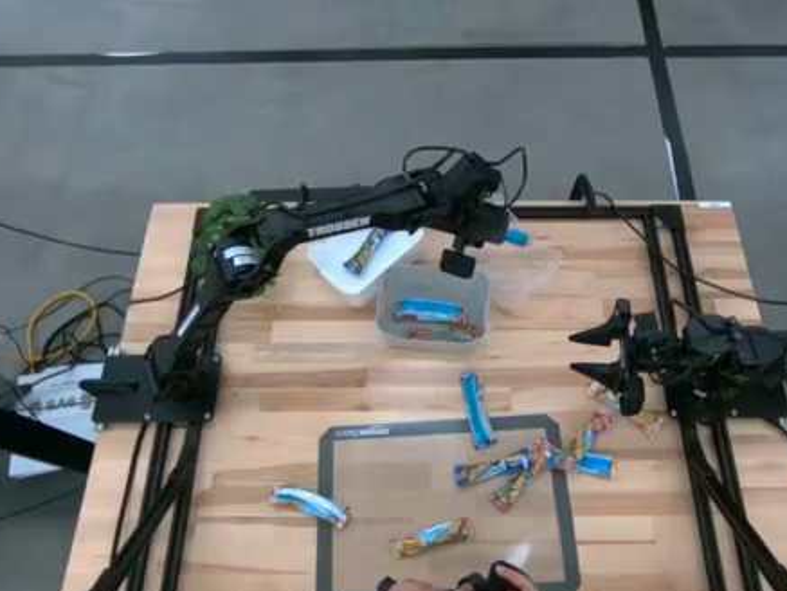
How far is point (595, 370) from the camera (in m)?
0.865
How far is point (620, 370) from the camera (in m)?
0.838
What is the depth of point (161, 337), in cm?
90.9
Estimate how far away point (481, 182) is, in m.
0.833
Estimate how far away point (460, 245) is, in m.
0.969
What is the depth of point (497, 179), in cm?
94.5
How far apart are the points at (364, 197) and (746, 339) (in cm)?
59.8
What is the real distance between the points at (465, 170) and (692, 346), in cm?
40.4
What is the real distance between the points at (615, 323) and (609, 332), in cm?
2.0
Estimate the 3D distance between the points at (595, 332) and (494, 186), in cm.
28.6
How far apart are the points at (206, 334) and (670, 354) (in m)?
0.696
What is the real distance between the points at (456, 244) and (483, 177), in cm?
16.8
